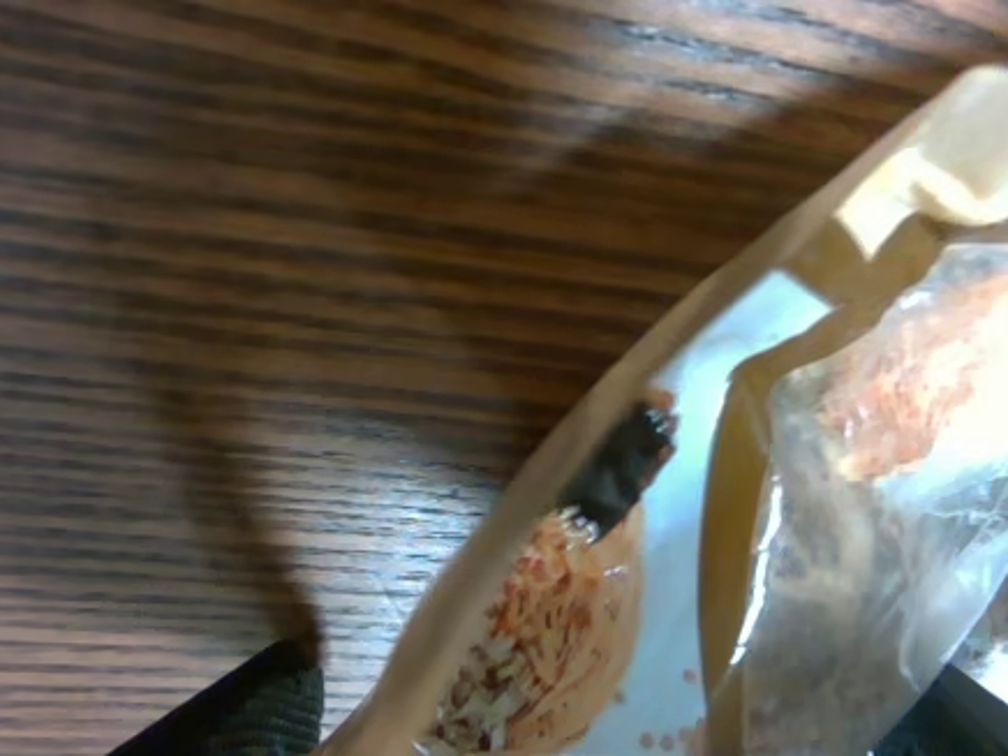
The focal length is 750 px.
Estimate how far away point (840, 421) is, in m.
0.072
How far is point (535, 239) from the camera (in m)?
0.076
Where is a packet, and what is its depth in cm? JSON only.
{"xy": [992, 338], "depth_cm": 7.6}
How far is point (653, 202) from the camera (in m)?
0.076
